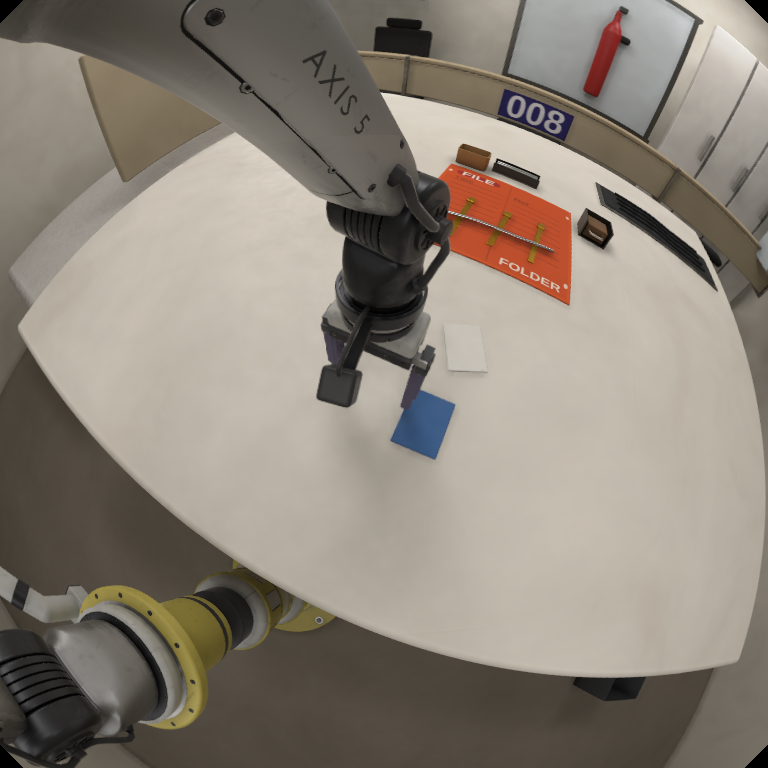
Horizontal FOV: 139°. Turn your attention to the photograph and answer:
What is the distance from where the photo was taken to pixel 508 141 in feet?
2.953

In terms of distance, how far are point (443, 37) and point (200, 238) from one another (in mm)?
3069

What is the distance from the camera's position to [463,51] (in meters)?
1.619

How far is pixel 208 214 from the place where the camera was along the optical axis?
567 millimetres

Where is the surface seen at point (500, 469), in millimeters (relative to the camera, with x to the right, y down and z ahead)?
(147, 108, 373)

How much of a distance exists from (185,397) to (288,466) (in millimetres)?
183

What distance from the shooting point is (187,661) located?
175mm

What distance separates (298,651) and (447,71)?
2840 millimetres

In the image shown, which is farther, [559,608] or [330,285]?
[330,285]

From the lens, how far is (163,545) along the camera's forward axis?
920 millimetres

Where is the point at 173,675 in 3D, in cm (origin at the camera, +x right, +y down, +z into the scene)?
(-19.4, 26.9, 15.5)

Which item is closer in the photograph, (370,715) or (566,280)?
(566,280)

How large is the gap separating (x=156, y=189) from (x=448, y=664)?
183.7 centimetres

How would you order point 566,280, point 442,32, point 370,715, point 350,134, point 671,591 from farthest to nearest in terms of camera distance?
point 442,32
point 370,715
point 566,280
point 671,591
point 350,134

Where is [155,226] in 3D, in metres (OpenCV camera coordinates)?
(-0.544, -0.375, 0.553)

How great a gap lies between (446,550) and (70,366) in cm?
69.5

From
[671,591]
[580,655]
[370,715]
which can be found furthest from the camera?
[370,715]

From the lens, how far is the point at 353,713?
0.704 meters

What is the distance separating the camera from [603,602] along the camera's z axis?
11.46 inches

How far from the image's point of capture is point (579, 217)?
0.680m

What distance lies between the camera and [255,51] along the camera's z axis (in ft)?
0.119

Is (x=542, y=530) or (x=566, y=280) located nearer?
(x=542, y=530)

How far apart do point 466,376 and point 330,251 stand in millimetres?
318
